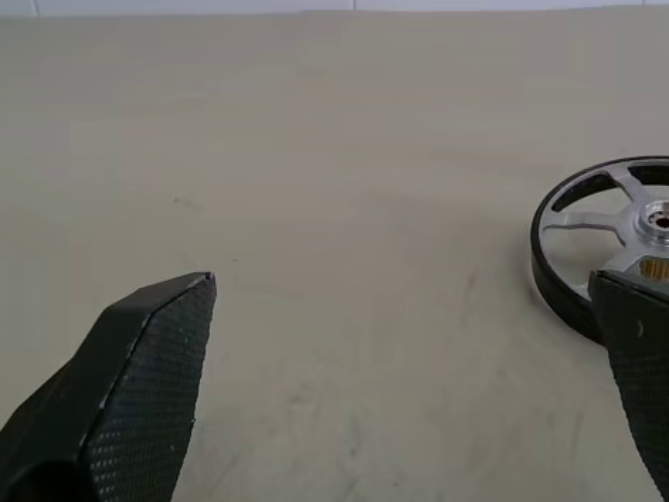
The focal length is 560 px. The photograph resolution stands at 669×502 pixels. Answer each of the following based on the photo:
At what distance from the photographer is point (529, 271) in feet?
0.68

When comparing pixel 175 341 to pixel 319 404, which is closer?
pixel 175 341

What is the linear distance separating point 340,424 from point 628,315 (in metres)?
0.09

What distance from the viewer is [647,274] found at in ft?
0.60

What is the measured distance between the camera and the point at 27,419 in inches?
2.42

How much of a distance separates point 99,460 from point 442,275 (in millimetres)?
161

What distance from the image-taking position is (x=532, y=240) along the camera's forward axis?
0.20 m

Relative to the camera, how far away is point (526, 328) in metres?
0.18

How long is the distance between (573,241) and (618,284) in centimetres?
12.6

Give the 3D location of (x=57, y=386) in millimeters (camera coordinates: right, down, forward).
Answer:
(-32, 15, 64)

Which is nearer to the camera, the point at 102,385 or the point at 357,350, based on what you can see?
the point at 102,385

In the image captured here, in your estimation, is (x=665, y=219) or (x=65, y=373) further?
(x=665, y=219)

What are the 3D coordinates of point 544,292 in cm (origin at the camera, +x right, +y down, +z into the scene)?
(7.0, 1.4, 18.7)

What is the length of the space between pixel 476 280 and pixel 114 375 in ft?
0.53

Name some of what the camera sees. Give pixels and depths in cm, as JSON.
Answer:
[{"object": "spoked rotor", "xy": [666, 244], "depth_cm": 17.3}]

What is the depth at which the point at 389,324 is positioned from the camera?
188 millimetres

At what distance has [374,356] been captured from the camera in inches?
6.97

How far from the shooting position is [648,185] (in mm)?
207
